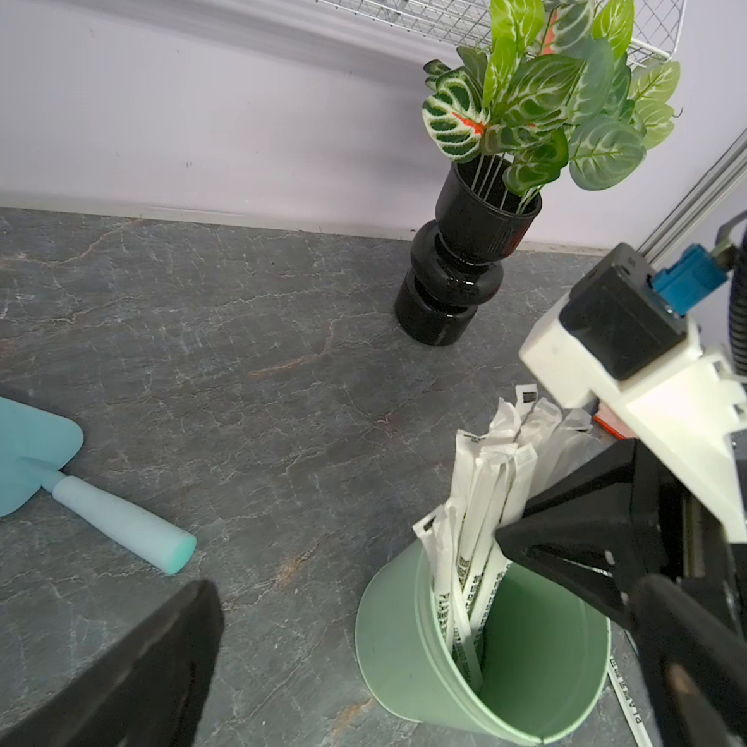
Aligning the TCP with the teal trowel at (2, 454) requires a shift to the left.
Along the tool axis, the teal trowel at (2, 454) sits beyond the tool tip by 17.7 centimeters.
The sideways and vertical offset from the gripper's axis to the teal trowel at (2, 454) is 29.1 centimeters to the left and 10.1 centimeters down.
